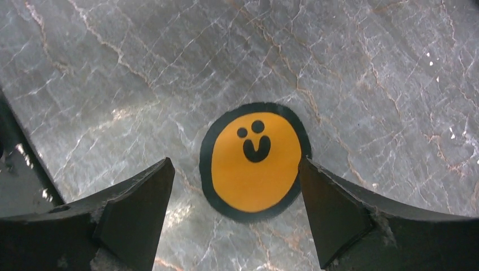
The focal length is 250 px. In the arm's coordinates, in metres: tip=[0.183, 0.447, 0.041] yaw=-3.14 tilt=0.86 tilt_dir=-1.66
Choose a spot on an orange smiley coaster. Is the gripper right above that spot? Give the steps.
Orange smiley coaster: at (255, 145)
Going straight down, the gripper lands at: (231, 157)
Offset right in the image ≈ 0.017 m
Offset up in the image ≈ 0.010 m
Image right, in the arm's axes = (cos(yaw), sin(yaw)) = (cos(-3.14), sin(-3.14)) = (-1.000, -0.002)
Image up, in the arm's axes = (-sin(yaw), cos(yaw)) = (0.002, -1.000)
Move = offset right * image right + offset up * image up = 0.017 * (-1.000, -0.002) + 0.010 * (0.002, -1.000) = (-0.017, -0.010) m
Goal = tip + move = (0.183, 0.447) + (-0.017, -0.010) = (0.166, 0.437) m
Length of the move = sqrt((-0.017)^2 + (-0.010)^2) = 0.01972 m
Lined up (within 0.02 m)? 0.01972 < 0.02, so yes
